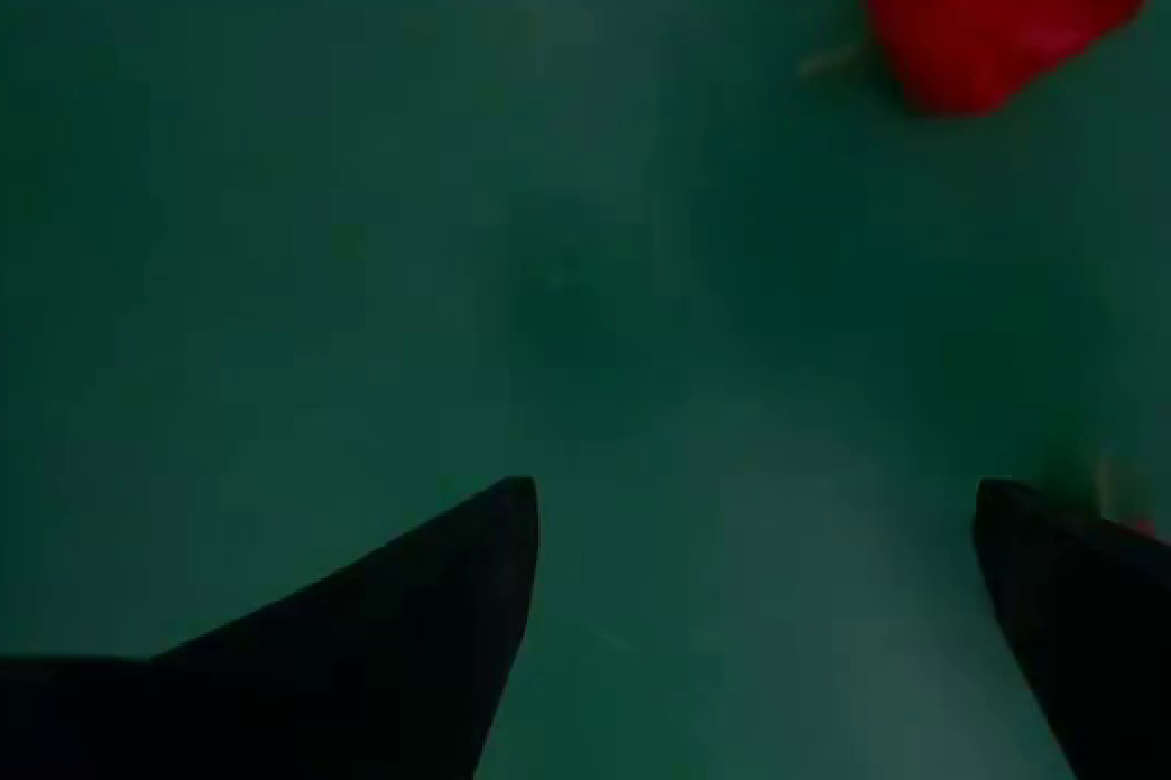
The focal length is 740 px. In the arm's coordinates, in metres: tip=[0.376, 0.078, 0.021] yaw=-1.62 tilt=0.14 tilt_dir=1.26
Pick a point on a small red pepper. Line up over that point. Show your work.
Small red pepper: pixel (974, 30)
Going straight down, the gripper lands at: (774, 444)
Offset right in the image ≈ 0.023 m
Offset up in the image ≈ 0.064 m
Image right, in the arm's axes = (cos(yaw), sin(yaw)) = (cos(-1.62), sin(-1.62)) = (-0.049, -0.999)
Image up, in the arm's axes = (-sin(yaw), cos(yaw)) = (0.999, -0.049)
Move = offset right * image right + offset up * image up = 0.023 * (-0.049, -0.999) + 0.064 * (0.999, -0.049) = (0.063, -0.026) m
New position = tip + move = (0.376, 0.078) + (0.063, -0.026) = (0.439, 0.052) m
Distance to move = sqrt(0.063^2 + (-0.026)^2) = 0.068 m
Lined up before the move (within 0.02 m)? 0.068 >= 0.02, so no
